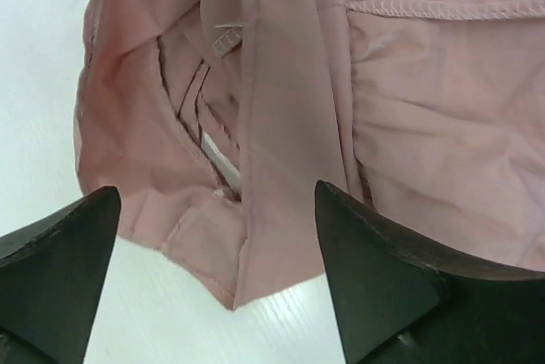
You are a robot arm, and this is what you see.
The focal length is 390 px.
<question>Q: how far are the fingertips from the skirt seen at (258, 269)?</question>
<answer>~0.079 metres.</answer>
